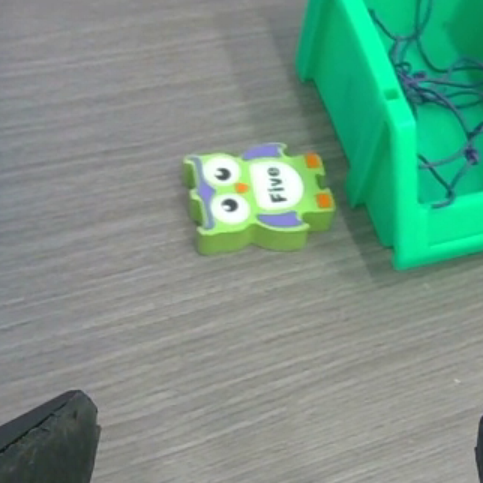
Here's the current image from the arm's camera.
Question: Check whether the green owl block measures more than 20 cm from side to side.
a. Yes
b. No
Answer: b

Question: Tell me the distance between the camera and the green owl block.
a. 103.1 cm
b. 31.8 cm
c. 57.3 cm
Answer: b

